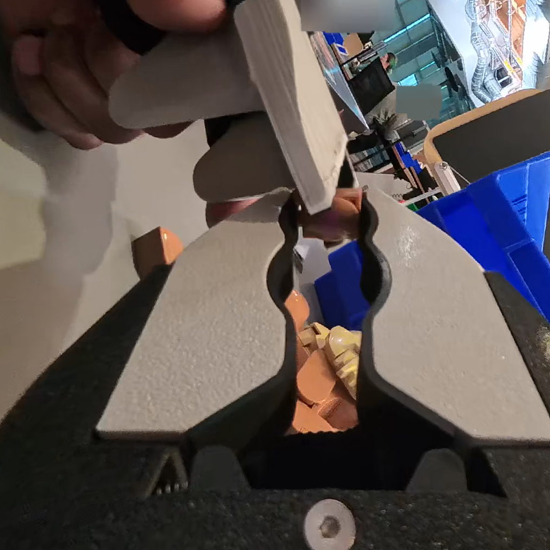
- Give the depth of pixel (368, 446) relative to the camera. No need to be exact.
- 0.15 meters
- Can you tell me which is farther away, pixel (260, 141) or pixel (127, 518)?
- Pixel (260, 141)
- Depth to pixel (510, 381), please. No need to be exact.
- 0.07 meters
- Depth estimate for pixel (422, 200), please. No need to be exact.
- 4.56 meters
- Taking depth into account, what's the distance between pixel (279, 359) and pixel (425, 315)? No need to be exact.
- 0.03 meters
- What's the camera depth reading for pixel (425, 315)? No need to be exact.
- 0.08 meters
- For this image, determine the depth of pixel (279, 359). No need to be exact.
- 0.08 meters
